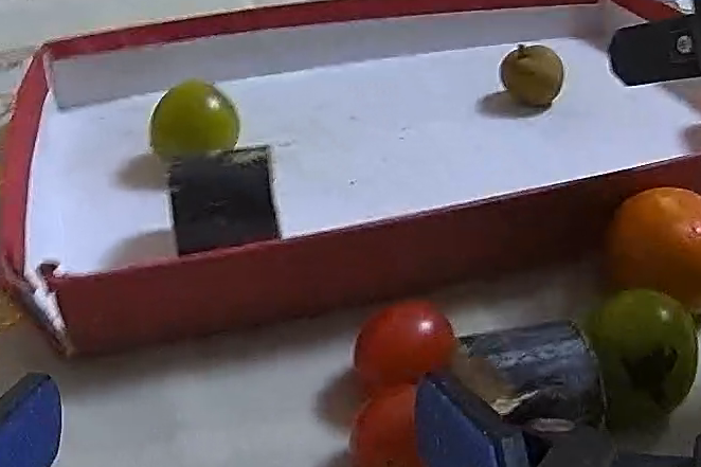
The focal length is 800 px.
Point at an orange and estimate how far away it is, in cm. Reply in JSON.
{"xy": [667, 240], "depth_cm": 20.7}
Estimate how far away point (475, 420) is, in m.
0.108
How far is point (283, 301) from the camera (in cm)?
22.2
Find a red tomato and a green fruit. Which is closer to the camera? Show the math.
Red tomato: pixel (408, 341), depth: about 19.3 cm
Green fruit: pixel (196, 121), depth: about 30.3 cm
Compare the depths: 19.3 < 30.3
Closer: red tomato
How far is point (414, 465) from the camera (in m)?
0.165
